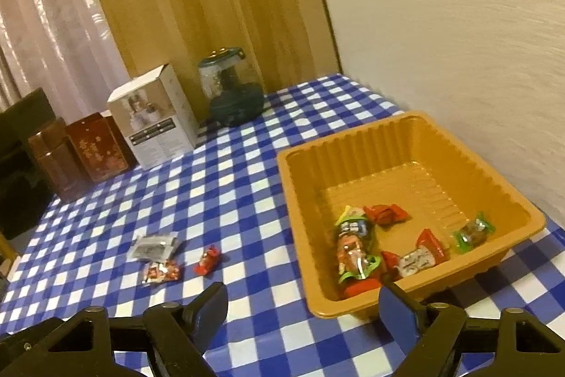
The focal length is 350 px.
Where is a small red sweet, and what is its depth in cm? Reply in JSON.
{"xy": [211, 256], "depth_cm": 40.9}
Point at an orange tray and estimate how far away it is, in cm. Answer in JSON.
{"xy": [405, 161], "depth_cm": 46.9}
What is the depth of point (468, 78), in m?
0.39
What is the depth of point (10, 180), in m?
0.80
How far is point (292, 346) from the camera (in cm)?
30.0
